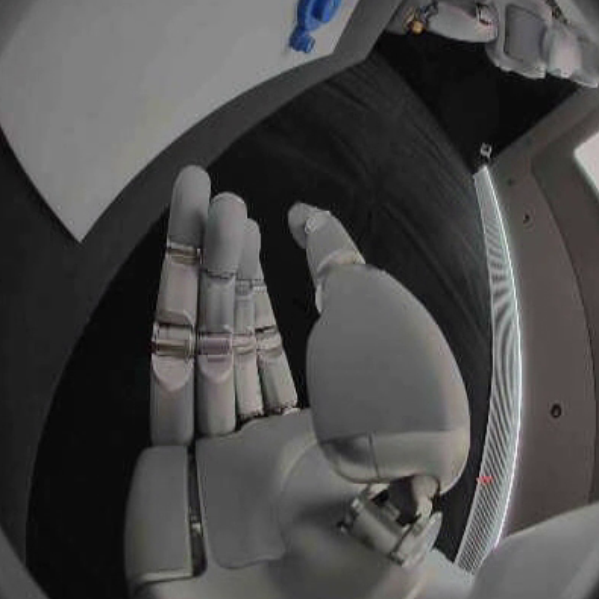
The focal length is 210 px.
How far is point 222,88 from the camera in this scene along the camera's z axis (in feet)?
0.410

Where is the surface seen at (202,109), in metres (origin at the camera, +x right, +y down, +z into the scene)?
(-0.076, -0.118, 0.123)

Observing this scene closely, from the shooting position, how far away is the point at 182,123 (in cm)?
11.5

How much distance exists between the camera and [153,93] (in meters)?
0.076

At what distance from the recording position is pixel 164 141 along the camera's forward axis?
0.361 feet

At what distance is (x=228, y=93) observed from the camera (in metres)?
0.135

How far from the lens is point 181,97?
9.7 centimetres

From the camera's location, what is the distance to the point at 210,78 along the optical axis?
0.347 ft

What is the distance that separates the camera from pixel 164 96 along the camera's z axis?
8.4 cm

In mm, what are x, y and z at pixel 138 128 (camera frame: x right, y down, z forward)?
(-95, -81, 82)

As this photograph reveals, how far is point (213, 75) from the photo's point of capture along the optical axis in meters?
0.106
